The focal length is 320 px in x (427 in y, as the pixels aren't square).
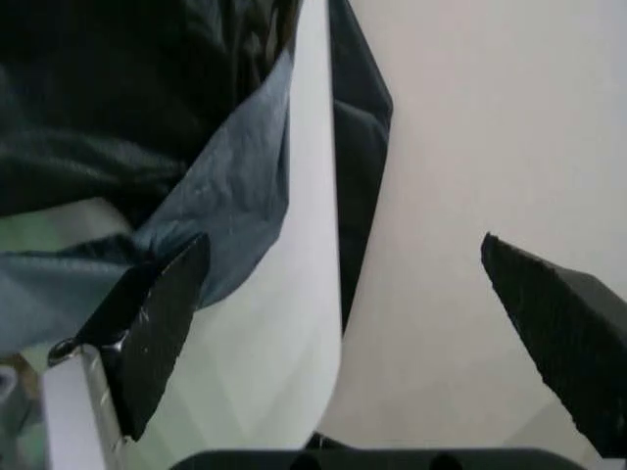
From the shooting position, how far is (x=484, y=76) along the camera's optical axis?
14.45 inches

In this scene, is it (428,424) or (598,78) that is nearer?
(598,78)

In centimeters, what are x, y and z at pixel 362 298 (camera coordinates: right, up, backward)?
(7.6, -6.4, -44.8)

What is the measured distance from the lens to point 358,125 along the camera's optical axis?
1.266 feet

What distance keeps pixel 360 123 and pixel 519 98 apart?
18.5cm

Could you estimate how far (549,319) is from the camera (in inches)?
3.42

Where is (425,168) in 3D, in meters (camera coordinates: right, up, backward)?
(0.147, 0.064, -0.399)

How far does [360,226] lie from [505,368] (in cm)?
25.6

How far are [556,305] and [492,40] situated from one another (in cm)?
35.8

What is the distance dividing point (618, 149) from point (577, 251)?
0.315 feet

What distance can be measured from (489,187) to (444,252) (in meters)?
0.080

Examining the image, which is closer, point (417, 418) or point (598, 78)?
point (598, 78)

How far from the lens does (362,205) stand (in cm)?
40.3

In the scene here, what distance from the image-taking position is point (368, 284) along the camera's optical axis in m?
0.442

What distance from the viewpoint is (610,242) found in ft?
1.257

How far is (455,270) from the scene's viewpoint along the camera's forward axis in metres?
0.420

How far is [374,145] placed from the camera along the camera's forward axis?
0.390m

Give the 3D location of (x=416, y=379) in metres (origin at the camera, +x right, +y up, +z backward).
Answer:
(0.157, -0.155, -0.461)

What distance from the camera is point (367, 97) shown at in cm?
38.1

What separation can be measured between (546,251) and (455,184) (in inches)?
5.20
